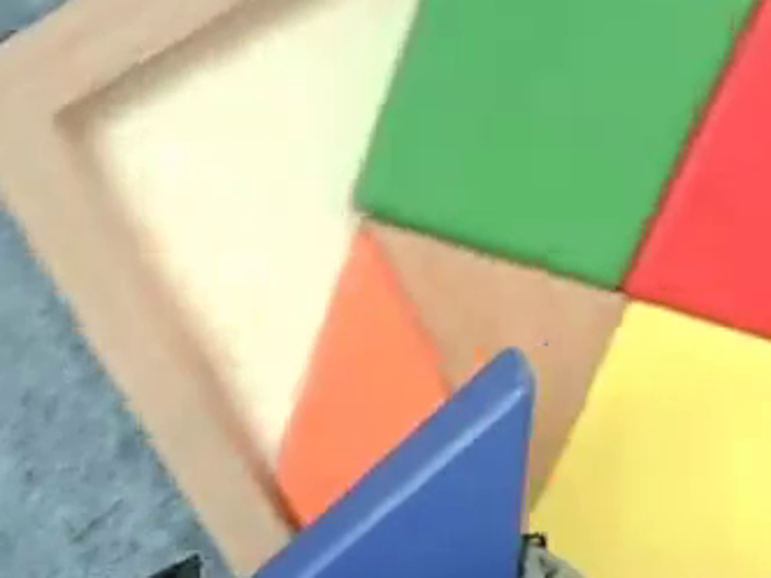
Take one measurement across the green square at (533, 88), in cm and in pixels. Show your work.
Physical size ~ 3.4 cm
Endpoints: (408, 42), (684, 143)
Size in the image = sqrt((684 - 408)**2 + (143 - 42)**2) = 294 px
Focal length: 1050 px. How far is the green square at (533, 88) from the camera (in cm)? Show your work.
Distance = focal length * physical size / size in the image = 1050 * 3.4 / 294 = 12.1 cm
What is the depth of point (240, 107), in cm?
13.0
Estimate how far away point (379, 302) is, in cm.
13.4
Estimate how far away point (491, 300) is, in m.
0.133
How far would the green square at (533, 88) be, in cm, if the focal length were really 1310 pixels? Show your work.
Distance = focal length * physical size / size in the image = 1310 * 3.4 / 294 = 15.1 cm
